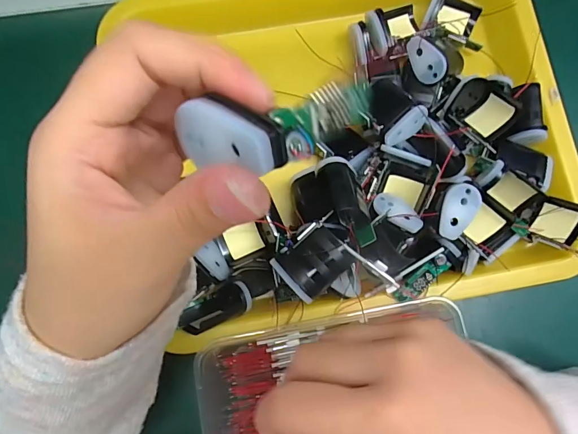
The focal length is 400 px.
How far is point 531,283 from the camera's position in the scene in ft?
0.92

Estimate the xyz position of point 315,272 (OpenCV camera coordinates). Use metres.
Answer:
(0.016, 0.033, 0.240)

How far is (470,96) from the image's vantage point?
0.28 m

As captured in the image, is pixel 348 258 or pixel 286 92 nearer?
pixel 348 258

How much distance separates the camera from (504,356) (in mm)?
185

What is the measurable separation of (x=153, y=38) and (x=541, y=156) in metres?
0.29

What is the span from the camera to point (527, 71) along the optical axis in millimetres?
310

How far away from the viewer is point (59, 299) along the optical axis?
121 mm

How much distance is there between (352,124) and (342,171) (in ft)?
0.24

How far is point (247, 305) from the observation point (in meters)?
0.27

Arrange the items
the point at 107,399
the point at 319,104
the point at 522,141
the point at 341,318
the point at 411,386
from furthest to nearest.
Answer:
the point at 522,141 > the point at 341,318 > the point at 107,399 > the point at 411,386 > the point at 319,104

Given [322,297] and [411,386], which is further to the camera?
[322,297]

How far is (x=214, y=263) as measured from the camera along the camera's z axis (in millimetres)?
265

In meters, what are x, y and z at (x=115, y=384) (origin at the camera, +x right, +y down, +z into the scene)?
(-0.070, 0.067, 0.159)

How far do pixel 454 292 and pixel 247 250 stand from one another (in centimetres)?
15.0

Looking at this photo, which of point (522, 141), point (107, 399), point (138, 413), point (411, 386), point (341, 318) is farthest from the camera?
point (522, 141)

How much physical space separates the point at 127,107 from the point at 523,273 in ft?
0.91

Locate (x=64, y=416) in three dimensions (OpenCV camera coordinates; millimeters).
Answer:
(-83, 74, 147)

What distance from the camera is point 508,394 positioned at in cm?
15.3

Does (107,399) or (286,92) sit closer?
(107,399)

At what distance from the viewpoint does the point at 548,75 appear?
0.992 feet

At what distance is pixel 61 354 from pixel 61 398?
0.03m
